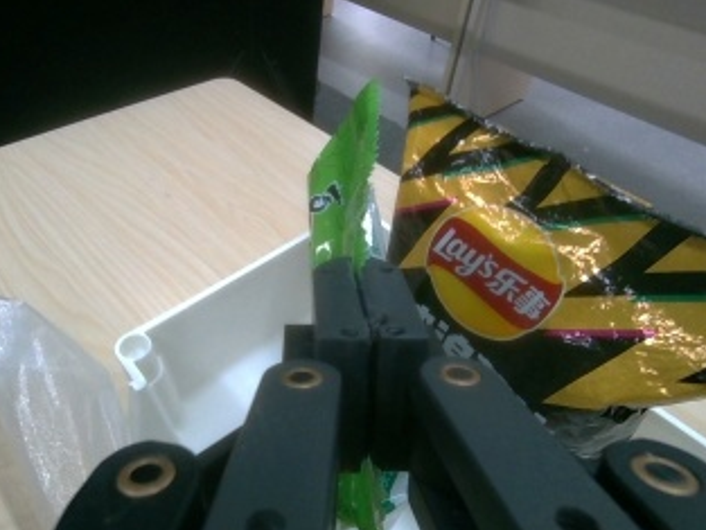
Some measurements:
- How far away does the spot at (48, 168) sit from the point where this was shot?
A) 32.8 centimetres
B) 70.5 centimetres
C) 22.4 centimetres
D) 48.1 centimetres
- D
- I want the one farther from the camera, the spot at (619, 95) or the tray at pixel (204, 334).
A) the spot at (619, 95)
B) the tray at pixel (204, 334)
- A
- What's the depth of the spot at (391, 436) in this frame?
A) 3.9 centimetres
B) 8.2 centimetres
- B
